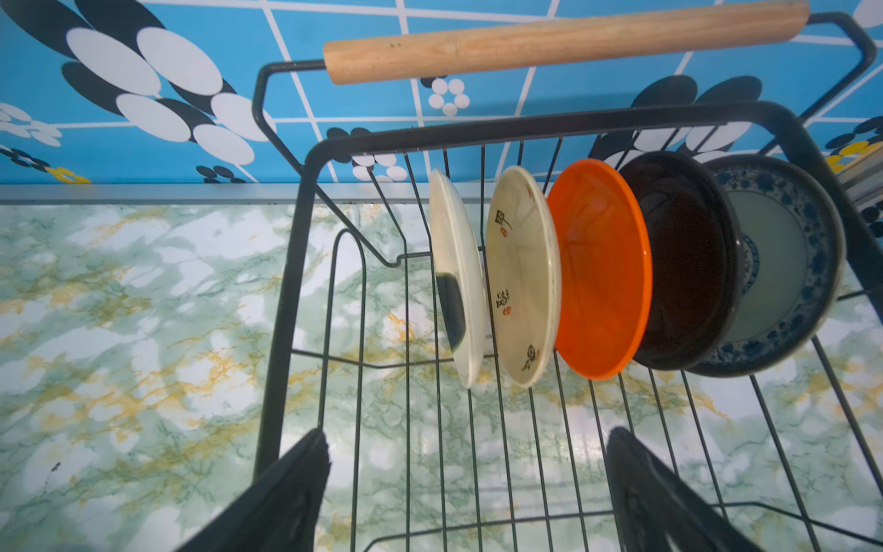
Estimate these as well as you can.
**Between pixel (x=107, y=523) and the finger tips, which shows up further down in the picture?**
pixel (x=107, y=523)

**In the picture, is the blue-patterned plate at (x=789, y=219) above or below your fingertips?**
above

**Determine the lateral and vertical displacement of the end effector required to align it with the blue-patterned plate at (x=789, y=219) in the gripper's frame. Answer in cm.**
20.4 cm right / 2.9 cm up

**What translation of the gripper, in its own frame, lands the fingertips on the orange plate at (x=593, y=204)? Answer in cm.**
9.5 cm right / 2.8 cm up / 15.8 cm forward

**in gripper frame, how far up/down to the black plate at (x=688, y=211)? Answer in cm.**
3.0 cm up

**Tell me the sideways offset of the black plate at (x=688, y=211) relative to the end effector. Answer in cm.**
14.8 cm right

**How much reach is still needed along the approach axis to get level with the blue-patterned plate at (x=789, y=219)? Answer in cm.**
approx. 12.3 cm

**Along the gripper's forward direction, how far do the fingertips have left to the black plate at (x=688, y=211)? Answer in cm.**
approx. 13.6 cm

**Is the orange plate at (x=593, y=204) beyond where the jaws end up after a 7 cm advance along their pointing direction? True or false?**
true

